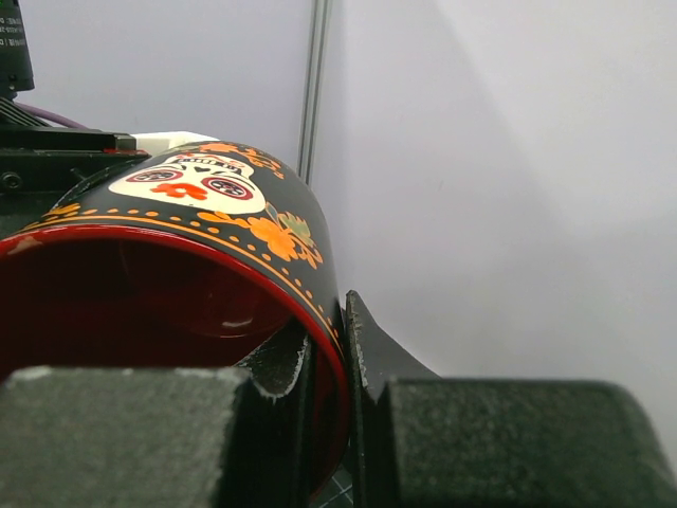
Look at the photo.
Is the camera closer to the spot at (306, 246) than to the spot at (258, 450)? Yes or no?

No.

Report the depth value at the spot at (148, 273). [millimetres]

Approx. 173 millimetres.

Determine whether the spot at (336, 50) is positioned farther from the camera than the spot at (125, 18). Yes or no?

Yes.

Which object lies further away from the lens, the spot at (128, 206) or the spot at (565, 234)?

The spot at (565, 234).

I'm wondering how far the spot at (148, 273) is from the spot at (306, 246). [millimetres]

Approx. 88 millimetres.

